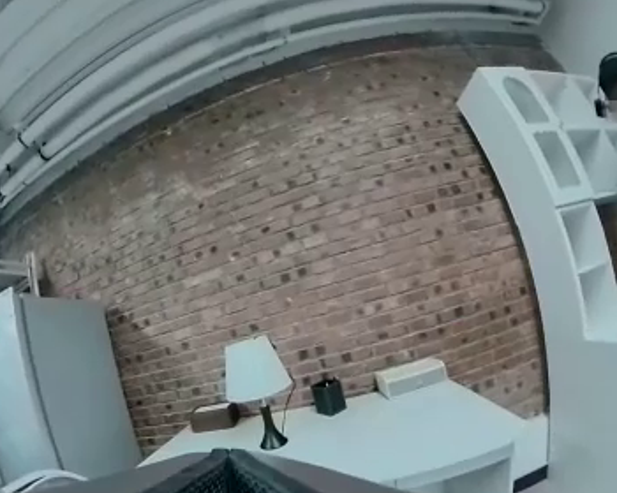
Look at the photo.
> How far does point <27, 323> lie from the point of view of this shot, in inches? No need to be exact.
Around 24 in.
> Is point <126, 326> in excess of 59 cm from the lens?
Yes.
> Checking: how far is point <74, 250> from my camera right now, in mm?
Around 1261 mm.
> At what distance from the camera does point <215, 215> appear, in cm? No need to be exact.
Around 128 cm.
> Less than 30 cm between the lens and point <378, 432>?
No.
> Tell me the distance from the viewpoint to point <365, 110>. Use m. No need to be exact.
Around 1.42 m.
